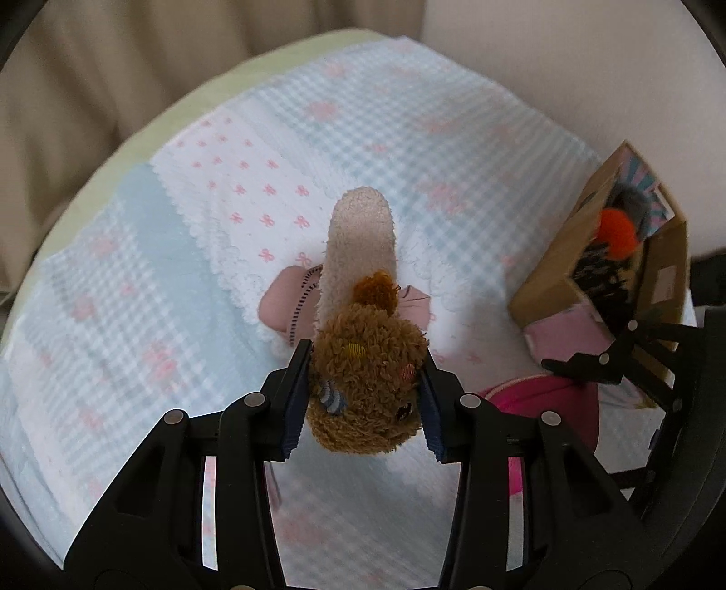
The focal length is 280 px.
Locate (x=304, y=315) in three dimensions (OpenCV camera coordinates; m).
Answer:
(-0.050, 0.029, 0.234)

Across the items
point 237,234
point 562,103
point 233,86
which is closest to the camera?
point 237,234

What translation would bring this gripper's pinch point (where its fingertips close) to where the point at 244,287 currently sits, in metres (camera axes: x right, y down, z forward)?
(-0.110, -0.029, 0.113)

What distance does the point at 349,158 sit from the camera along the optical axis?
0.289 m

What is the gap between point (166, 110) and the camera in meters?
0.313

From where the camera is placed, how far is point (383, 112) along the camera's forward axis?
314mm

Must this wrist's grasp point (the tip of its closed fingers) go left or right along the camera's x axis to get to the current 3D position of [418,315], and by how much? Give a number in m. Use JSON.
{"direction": "right", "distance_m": 0.048}

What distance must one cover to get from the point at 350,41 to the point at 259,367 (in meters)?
0.547

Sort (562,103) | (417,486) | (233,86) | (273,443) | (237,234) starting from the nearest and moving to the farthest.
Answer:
(273,443)
(417,486)
(237,234)
(233,86)
(562,103)

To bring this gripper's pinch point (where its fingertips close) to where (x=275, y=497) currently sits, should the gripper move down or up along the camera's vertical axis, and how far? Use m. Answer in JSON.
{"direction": "down", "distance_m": 0.162}

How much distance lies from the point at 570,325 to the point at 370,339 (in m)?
0.178

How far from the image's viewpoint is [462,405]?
0.073m

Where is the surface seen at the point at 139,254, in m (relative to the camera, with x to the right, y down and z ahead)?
(-0.254, -0.030, 0.243)

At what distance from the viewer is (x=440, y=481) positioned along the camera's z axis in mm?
203

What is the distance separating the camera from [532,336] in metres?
0.221

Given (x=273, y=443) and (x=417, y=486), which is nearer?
(x=273, y=443)

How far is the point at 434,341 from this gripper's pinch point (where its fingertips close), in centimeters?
12.7

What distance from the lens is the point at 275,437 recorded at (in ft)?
0.216

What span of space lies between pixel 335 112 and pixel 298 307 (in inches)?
9.85

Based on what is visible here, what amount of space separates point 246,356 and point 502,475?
22.6 centimetres

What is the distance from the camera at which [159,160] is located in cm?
27.8

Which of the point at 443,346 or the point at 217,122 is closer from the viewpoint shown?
the point at 443,346

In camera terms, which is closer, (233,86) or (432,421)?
(432,421)

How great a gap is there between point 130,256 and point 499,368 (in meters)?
0.415

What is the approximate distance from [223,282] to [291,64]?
1.208 feet

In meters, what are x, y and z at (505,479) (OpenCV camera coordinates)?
(0.032, 0.044, 0.045)

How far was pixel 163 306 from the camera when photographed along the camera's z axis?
0.231 metres
